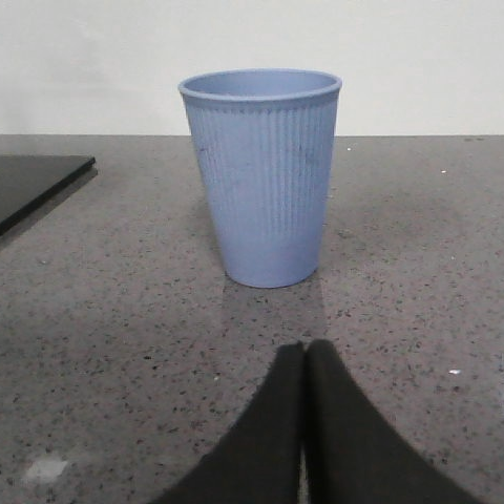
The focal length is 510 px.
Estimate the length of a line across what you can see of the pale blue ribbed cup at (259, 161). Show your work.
Physical span ≈ 12.4 cm
Endpoints: (259, 69), (259, 287)
Span in pixels = 287 - 69 = 218 px
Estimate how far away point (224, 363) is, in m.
0.230
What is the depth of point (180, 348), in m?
0.240
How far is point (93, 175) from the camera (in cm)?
46.0
